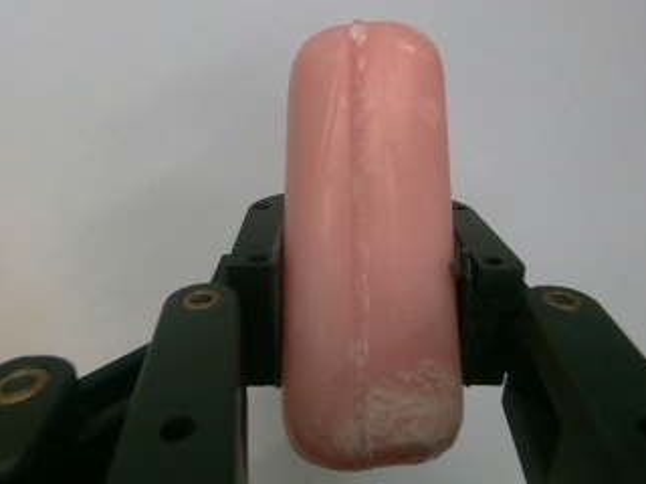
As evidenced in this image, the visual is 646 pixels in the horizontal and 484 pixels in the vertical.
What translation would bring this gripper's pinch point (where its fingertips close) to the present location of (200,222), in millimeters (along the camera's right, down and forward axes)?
(-58, -4, 78)

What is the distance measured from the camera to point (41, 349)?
166mm

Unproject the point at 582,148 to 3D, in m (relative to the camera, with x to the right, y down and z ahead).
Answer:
(0.124, -0.045, 0.206)

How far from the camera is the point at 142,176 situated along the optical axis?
191mm

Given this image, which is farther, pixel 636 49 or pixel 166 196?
pixel 636 49

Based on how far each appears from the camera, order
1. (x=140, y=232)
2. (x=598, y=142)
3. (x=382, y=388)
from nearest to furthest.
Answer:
1. (x=382, y=388)
2. (x=140, y=232)
3. (x=598, y=142)

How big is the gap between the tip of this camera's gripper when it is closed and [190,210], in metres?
0.101

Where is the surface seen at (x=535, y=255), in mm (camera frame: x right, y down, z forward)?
(93, 6, 189)

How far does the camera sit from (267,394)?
16.6 cm

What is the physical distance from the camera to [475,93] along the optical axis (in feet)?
0.699

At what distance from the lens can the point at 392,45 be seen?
2.67 inches

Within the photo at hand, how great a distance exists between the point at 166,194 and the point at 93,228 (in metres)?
0.032

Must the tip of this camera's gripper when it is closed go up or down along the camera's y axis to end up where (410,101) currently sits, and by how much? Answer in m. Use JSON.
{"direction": "up", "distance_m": 0.017}

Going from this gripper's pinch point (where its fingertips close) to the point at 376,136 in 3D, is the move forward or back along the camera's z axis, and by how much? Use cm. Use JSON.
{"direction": "back", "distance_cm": 4.0}

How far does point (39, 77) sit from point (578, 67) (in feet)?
0.861

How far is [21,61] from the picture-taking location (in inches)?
8.09

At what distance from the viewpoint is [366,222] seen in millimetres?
66

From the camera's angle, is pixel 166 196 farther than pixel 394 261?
Yes

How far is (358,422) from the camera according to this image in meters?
0.063

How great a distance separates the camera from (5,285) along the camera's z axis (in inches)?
6.80

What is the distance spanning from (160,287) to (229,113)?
0.085 meters

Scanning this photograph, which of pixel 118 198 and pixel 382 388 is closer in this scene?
pixel 382 388

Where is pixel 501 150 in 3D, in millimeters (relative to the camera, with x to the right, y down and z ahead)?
(84, -43, 204)

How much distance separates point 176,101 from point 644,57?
0.783ft

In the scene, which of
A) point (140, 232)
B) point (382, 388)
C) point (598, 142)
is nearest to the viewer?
point (382, 388)

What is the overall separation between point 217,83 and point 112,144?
0.055m

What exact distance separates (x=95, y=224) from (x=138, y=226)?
1.7 cm
